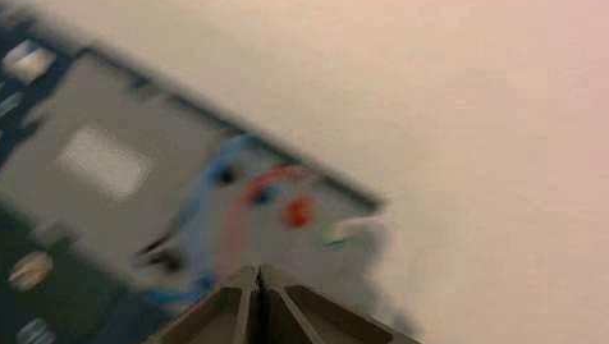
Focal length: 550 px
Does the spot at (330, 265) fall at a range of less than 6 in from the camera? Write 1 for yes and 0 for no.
0

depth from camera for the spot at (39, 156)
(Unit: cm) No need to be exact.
30 cm

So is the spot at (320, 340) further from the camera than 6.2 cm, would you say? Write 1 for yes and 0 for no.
1

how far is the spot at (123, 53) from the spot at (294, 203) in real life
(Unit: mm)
205 mm

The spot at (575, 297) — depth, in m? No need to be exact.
0.38 m

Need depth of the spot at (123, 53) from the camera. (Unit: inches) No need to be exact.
16 in

